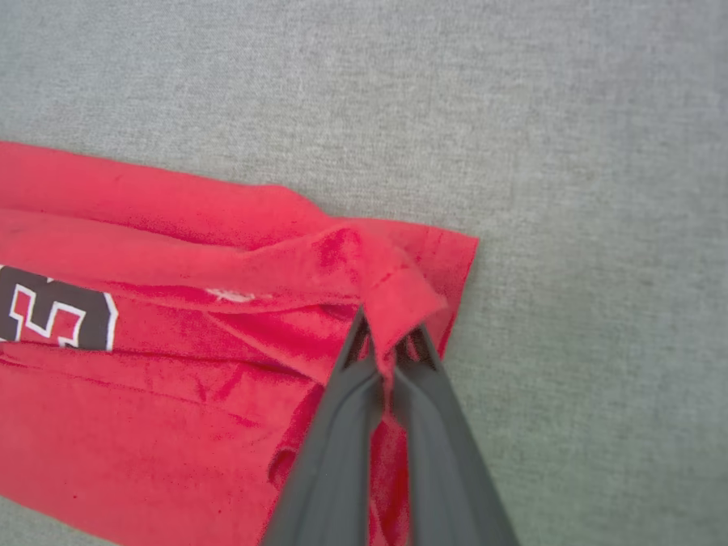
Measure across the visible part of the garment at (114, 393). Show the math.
Actual size ≈ 15.9 cm
Edge pixels: (79, 528), (172, 172)
Size in the image = sqrt((172 - 79)^2 + (528 - 172)^2) = 368 px
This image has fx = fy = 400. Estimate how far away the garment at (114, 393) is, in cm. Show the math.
Depth = focal length * actual size / size in the image = 400 * 15.9 / 368 = 17.3 cm
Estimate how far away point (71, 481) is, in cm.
16.2
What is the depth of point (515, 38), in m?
0.15
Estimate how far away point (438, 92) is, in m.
0.15
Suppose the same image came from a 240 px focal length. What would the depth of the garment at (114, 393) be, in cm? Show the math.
Depth = focal length * actual size / size in the image = 240 * 15.9 / 368 = 10.4 cm
